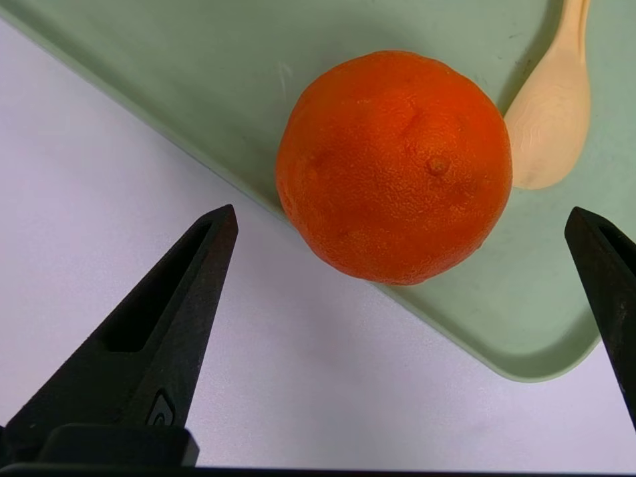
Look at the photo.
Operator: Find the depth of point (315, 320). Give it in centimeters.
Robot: Roughly 19.4 cm.
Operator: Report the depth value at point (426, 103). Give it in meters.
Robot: Roughly 0.109 m.
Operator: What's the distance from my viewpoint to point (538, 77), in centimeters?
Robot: Roughly 16.7 cm.
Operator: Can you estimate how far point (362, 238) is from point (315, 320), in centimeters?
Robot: Roughly 8.8 cm.
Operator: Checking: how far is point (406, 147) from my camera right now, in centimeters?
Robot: Roughly 10.7 cm.
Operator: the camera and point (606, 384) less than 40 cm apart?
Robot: Yes.
